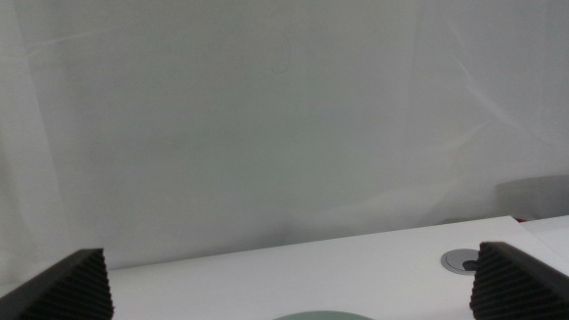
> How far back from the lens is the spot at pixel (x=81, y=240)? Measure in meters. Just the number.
0.598
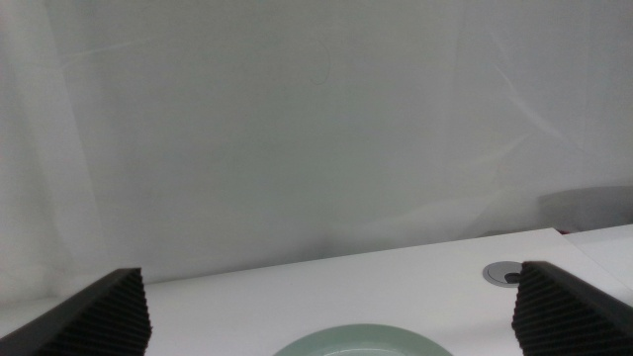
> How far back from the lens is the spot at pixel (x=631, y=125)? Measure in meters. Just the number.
0.642
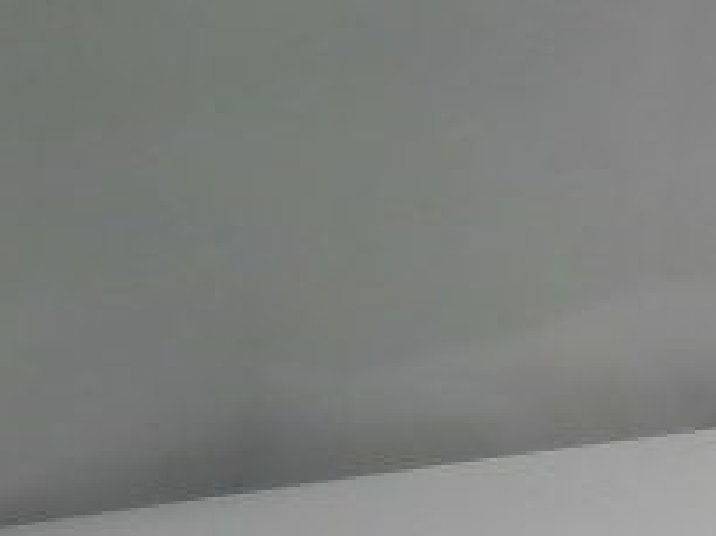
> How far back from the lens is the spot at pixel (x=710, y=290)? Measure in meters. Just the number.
0.659
